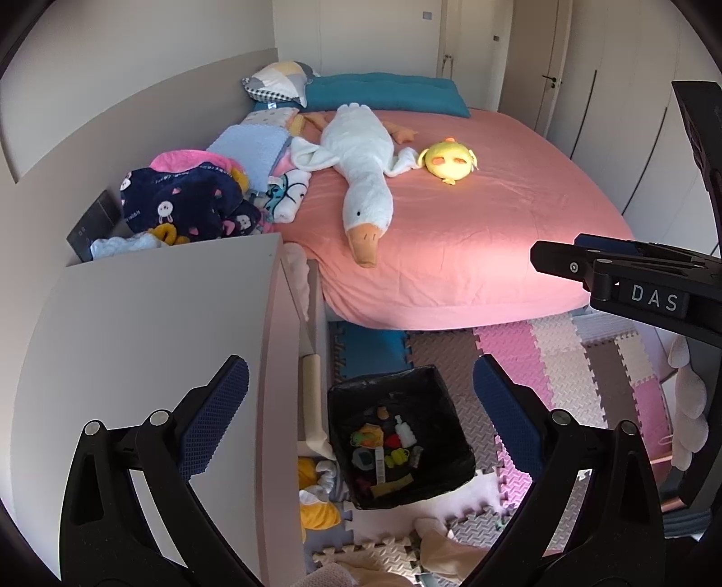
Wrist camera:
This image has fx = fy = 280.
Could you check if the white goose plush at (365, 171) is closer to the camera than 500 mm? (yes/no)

no

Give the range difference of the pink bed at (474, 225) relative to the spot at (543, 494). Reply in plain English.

Around 752 mm deeper.

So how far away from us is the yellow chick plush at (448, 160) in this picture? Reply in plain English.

890 mm from the camera.

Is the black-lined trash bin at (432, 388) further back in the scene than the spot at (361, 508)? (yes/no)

yes

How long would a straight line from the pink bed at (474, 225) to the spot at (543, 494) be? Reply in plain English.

I get 844 mm.

